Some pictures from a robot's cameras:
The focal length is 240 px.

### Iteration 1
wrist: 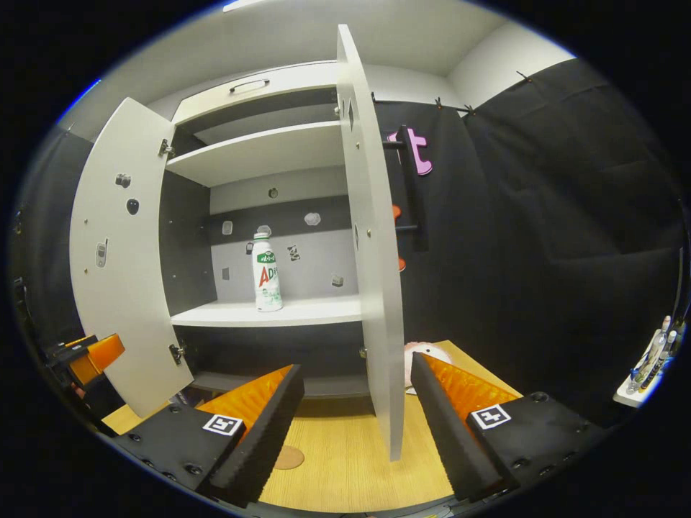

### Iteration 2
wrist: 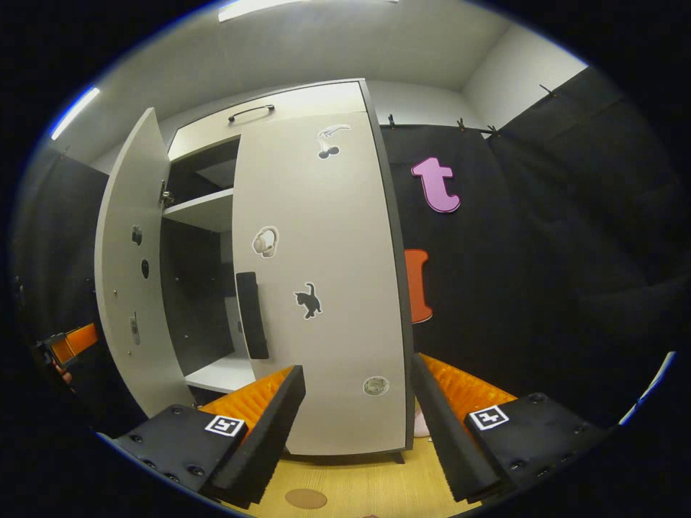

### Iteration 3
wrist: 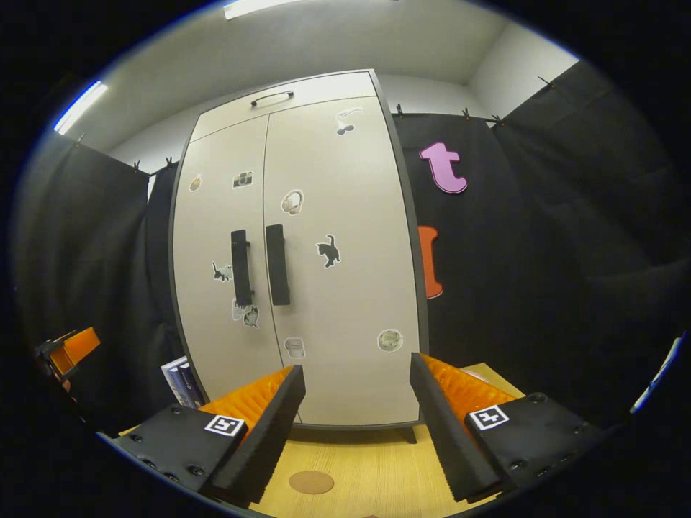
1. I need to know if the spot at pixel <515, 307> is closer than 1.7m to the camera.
Yep
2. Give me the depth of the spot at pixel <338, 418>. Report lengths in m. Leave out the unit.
0.379
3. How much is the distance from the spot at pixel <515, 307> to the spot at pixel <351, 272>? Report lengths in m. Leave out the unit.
0.856
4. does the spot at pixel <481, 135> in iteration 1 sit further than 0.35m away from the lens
Yep
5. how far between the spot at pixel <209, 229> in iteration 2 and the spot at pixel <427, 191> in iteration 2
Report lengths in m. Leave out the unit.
0.815
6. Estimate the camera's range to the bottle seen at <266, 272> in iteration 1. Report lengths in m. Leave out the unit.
0.528
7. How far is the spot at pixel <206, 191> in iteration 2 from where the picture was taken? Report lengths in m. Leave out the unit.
0.591
